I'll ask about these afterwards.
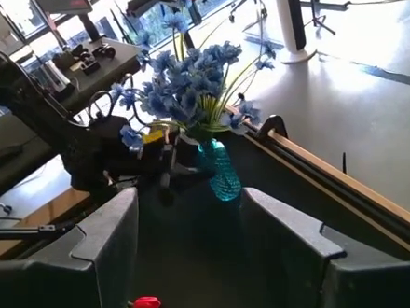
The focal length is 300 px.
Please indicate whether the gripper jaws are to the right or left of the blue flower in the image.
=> right
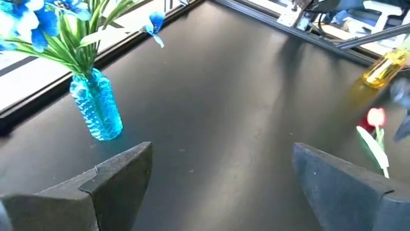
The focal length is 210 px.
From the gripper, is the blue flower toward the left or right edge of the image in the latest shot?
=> left
